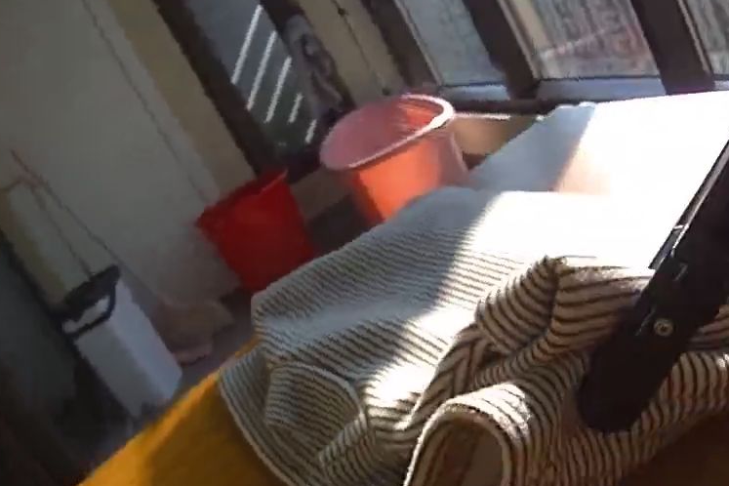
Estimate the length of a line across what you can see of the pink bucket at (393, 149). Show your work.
Actual size ≈ 34.7 cm
Edges: (343, 176), (450, 127)
Size in pixels = sqrt((450 - 343)^2 + (176 - 127)^2) = 118 px
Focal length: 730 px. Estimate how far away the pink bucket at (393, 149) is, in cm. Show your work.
Distance from the camera = focal length * actual size / size in pixels = 730 * 34.7 / 118 = 214.7 cm
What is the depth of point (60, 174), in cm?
221.2
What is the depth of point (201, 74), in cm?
233.5
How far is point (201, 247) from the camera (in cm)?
245.4
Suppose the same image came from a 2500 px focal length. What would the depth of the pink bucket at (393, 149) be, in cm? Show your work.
Distance from the camera = focal length * actual size / size in pixels = 2500 * 34.7 / 118 = 735.2 cm
